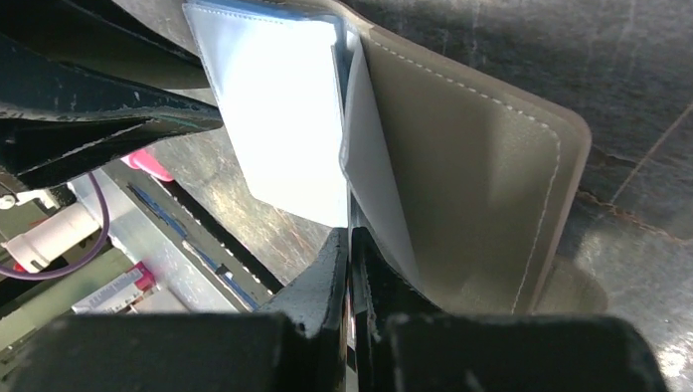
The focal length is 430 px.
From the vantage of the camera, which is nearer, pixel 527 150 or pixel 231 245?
pixel 527 150

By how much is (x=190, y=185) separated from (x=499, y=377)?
1.071ft

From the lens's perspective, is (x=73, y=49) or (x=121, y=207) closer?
(x=73, y=49)

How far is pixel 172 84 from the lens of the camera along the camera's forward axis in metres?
0.18

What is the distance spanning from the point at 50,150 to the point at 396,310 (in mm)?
142

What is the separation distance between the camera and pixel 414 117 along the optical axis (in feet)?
0.41

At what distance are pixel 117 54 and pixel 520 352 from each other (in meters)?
0.17

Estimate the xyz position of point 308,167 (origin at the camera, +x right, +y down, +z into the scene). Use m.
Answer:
(-0.015, -0.011, 0.171)

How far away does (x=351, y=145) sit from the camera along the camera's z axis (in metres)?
0.13

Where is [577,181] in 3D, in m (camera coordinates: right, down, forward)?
(0.056, -0.004, 0.102)

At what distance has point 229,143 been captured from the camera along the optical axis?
0.766 ft

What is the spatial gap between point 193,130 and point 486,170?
13.0 centimetres

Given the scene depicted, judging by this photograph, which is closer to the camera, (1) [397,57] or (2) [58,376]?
(2) [58,376]

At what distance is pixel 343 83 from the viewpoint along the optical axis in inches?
5.31

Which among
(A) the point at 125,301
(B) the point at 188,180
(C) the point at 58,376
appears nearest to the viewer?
(C) the point at 58,376

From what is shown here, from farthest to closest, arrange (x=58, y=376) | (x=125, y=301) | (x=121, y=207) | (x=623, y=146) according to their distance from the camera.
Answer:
(x=125, y=301) > (x=121, y=207) > (x=623, y=146) > (x=58, y=376)

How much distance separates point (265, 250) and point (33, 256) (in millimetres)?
870

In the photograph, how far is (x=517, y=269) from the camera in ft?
0.44

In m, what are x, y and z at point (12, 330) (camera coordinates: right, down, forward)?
(-3.086, 1.244, 4.027)

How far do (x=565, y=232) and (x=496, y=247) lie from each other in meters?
0.02

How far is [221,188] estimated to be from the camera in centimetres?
28.3

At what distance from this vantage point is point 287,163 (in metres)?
0.18

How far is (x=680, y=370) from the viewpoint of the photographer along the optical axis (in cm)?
11.3
